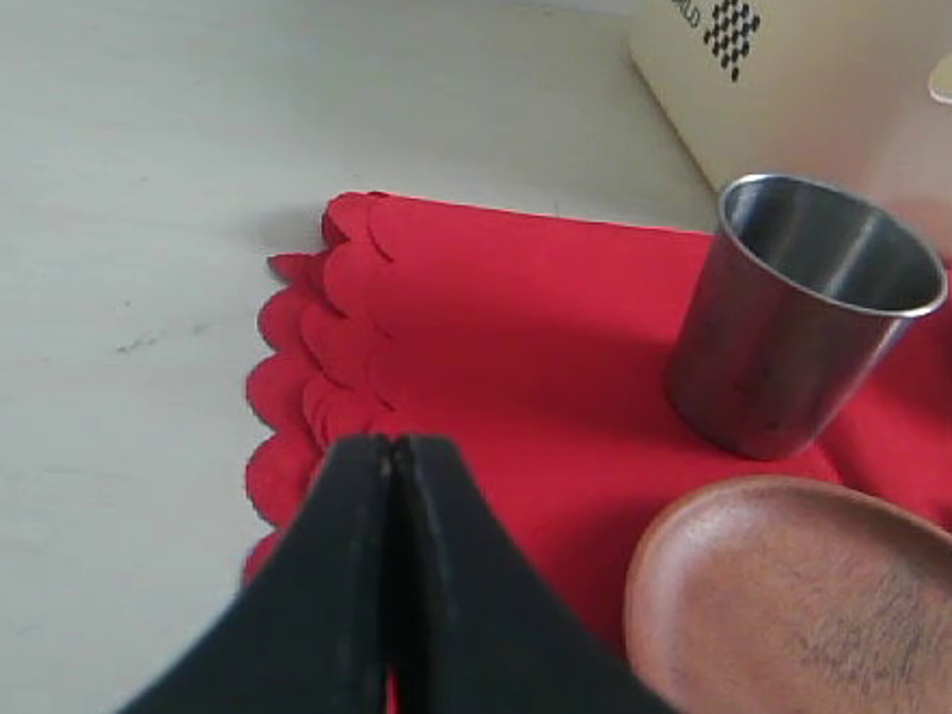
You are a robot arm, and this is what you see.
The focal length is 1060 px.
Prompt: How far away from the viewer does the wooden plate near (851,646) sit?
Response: 30.6 cm, roughly.

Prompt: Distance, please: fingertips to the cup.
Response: The cup is 24.8 cm away.

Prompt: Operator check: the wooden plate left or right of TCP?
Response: Hmm, right.

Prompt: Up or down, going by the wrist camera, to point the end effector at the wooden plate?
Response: In the picture, down.

